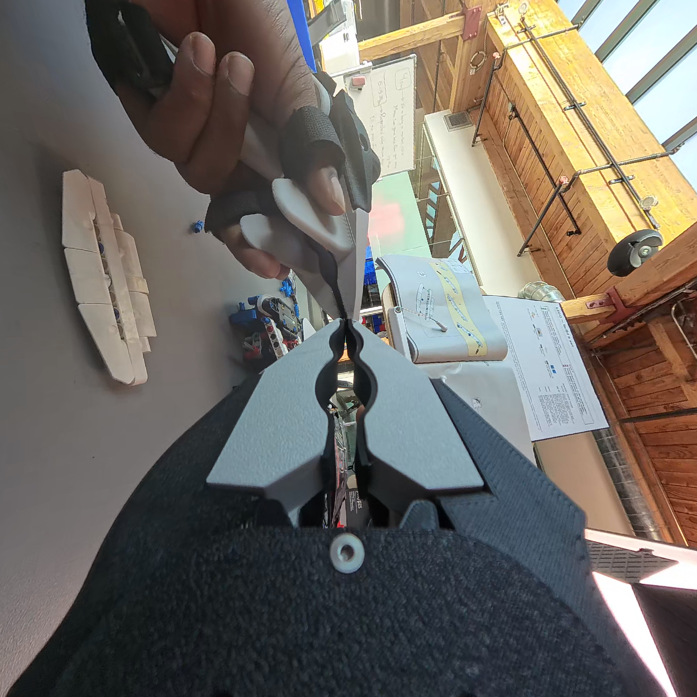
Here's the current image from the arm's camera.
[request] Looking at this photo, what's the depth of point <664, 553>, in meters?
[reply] approximately 0.331 meters
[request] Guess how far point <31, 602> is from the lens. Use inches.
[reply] approximately 3.8 inches
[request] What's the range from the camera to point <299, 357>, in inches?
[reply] approximately 4.1 inches
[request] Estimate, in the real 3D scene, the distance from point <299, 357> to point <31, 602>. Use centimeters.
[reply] approximately 11.9 centimeters
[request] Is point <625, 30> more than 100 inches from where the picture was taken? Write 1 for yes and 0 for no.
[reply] 1
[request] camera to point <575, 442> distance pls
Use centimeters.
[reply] approximately 319.4 centimeters
